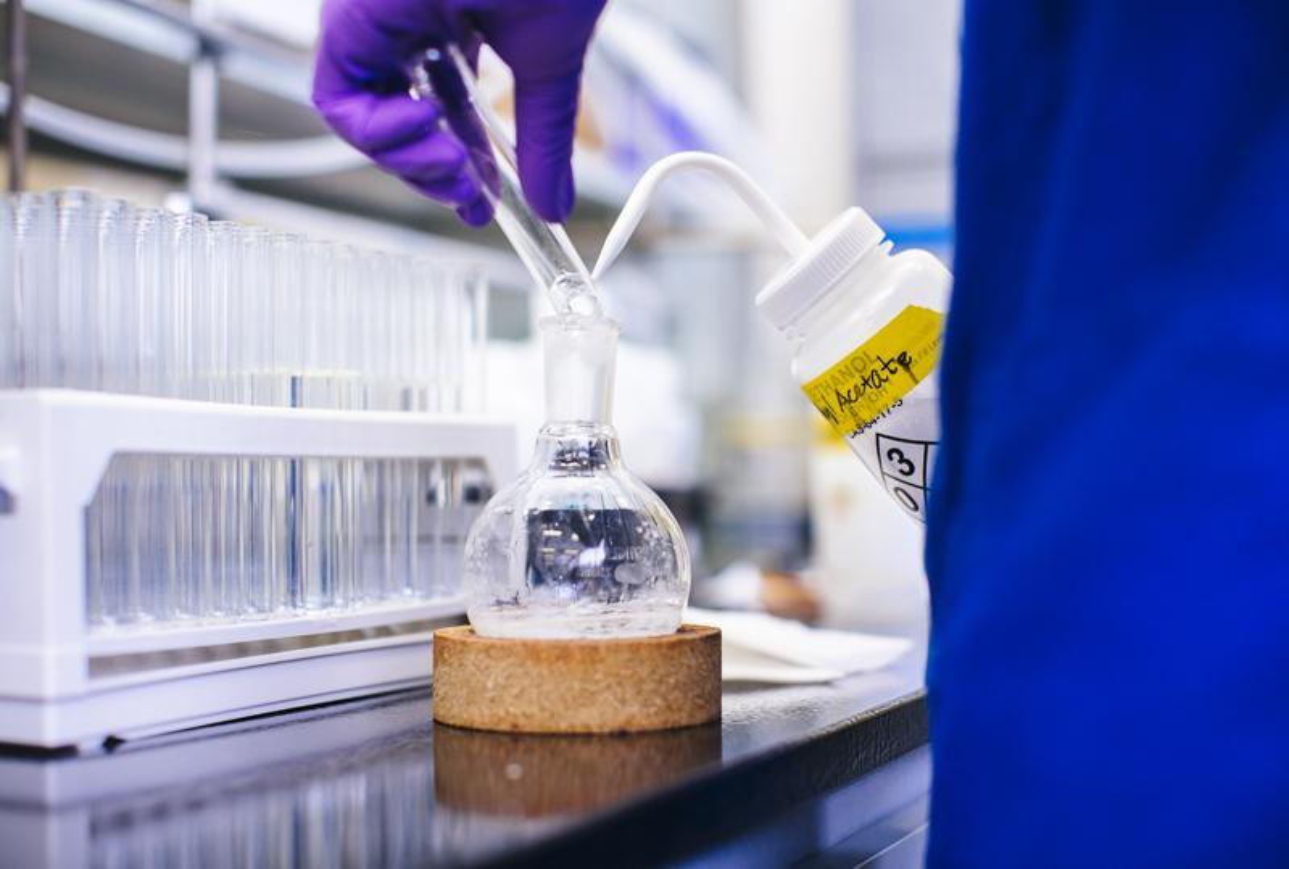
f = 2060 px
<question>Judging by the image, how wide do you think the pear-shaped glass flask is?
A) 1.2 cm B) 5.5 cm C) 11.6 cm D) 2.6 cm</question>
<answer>B)</answer>
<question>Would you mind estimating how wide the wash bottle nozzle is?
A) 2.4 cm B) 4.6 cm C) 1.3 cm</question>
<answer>B)</answer>
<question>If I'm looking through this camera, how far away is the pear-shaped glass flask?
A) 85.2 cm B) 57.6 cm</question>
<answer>B)</answer>
